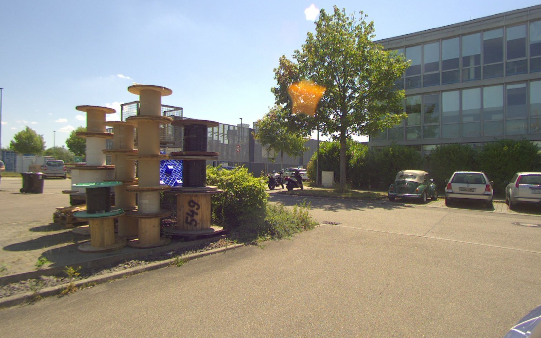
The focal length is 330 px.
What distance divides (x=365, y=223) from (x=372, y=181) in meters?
14.8

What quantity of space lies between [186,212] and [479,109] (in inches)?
889

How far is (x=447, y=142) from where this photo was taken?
790 inches

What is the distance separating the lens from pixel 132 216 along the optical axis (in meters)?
5.73

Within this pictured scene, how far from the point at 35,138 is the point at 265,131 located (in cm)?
6752

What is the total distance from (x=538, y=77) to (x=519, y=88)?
5.18ft

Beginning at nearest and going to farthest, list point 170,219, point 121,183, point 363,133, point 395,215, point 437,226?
point 121,183, point 170,219, point 437,226, point 395,215, point 363,133

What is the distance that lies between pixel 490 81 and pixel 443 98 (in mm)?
2768

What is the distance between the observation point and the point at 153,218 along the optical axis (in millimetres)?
5953

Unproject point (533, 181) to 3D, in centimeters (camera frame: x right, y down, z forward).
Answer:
(1014, 47, 1289)

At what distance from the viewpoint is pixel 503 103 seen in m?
21.4

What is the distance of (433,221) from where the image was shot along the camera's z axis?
9.78 m

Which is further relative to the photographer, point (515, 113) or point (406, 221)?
point (515, 113)

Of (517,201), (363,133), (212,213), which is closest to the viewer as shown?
(212,213)

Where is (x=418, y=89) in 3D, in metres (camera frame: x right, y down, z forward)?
(10.69, -5.51, 23.89)

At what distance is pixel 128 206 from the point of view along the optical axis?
6.39 meters

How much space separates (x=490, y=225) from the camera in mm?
9236

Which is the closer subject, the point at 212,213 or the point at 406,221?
the point at 212,213

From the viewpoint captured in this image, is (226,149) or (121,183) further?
(226,149)

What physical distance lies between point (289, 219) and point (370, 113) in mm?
14310

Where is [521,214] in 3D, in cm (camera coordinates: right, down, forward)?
(871, 151, 1162)

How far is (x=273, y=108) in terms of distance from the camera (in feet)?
93.5

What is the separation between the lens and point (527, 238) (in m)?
7.71
